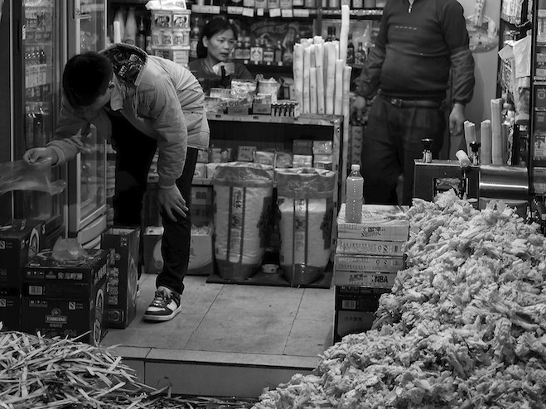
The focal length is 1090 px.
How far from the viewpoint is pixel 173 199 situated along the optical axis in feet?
19.2

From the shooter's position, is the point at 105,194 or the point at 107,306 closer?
the point at 107,306

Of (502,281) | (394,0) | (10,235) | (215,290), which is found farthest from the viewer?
(394,0)

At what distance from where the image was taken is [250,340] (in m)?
5.86

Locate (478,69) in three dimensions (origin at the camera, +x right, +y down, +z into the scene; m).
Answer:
(1.61, -1.06, 8.52)

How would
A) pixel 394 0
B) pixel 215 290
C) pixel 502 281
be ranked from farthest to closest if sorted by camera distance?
pixel 394 0 > pixel 215 290 > pixel 502 281

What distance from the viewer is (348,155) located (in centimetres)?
913

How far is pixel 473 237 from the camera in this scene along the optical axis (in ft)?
16.5

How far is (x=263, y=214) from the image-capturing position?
710 centimetres

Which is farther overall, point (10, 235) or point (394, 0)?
point (394, 0)

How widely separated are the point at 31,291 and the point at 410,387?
212 cm

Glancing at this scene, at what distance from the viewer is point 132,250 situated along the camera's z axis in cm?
618

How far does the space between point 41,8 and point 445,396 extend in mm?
3660

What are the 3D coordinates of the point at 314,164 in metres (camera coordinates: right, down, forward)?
(0.28, -0.27, 7.43)

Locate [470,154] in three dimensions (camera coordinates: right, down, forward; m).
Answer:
(1.27, -0.32, 7.00)

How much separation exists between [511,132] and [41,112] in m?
2.99

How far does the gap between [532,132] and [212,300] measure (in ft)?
7.11

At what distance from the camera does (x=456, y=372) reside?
4.28m

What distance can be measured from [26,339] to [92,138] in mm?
3391

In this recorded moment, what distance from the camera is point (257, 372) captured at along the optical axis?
5.41 metres

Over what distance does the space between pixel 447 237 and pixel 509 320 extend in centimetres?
95

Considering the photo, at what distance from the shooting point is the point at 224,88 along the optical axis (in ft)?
26.3
